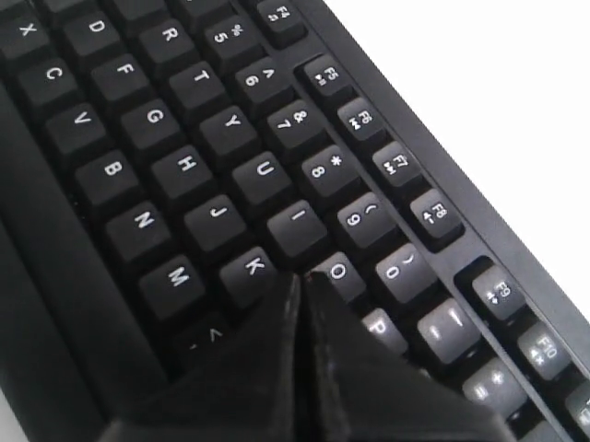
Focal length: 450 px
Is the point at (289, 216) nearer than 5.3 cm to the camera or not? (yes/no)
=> no
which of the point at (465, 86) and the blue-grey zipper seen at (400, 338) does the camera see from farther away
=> not in frame
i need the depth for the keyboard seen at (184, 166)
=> approximately 13.6 cm
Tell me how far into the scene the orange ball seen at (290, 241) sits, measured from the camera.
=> orange ball not visible
